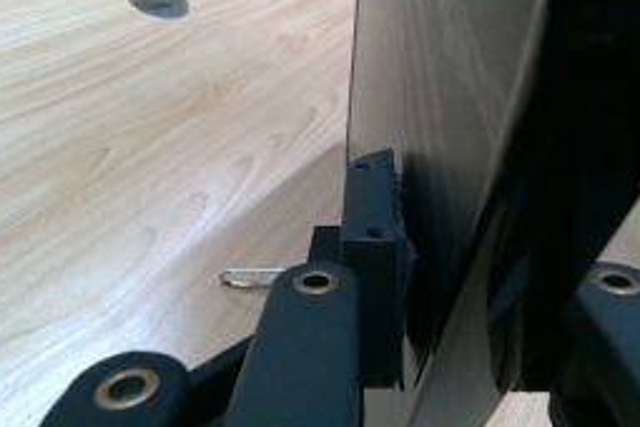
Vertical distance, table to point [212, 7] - 0.0 centimeters.
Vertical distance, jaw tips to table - 20.6 centimeters.
